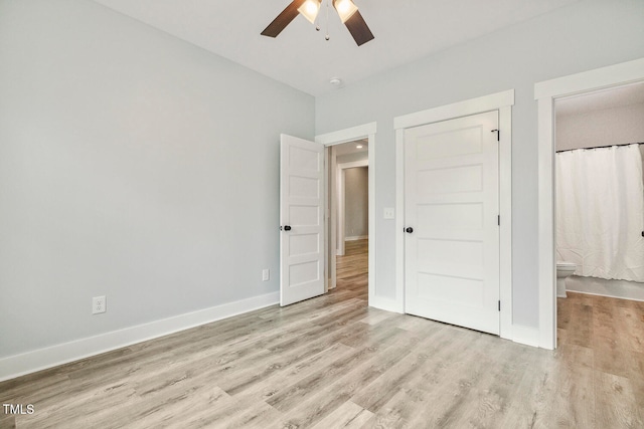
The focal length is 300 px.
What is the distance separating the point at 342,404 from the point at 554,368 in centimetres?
154

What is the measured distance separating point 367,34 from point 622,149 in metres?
3.96

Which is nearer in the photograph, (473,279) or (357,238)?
(473,279)

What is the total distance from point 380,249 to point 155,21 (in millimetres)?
3052

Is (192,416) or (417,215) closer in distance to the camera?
(192,416)

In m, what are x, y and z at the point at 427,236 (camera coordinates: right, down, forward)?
(1.08, 0.23, 3.08)

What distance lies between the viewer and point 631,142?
386 cm

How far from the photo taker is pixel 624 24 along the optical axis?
7.06 ft

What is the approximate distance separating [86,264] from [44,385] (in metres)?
0.80

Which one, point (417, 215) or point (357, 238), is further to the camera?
point (357, 238)

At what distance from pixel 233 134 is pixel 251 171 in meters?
0.44

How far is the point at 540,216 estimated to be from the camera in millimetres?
2416

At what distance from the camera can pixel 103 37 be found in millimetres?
2361

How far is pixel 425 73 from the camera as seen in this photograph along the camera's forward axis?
3113 millimetres

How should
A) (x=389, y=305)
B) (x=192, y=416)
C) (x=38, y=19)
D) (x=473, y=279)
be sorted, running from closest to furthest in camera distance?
(x=192, y=416) < (x=38, y=19) < (x=473, y=279) < (x=389, y=305)

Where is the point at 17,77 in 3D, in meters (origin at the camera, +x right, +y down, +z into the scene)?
(-2.04, -0.92, 2.01)

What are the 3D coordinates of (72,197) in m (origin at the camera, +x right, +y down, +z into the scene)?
(-1.84, -0.13, 2.22)

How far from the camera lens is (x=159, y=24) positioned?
2.60 meters

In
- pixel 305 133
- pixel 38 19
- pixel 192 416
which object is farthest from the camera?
pixel 305 133

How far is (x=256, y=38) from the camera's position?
2795 mm

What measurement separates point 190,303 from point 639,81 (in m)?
4.01

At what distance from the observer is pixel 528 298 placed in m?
2.49

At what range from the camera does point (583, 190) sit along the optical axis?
4.07m
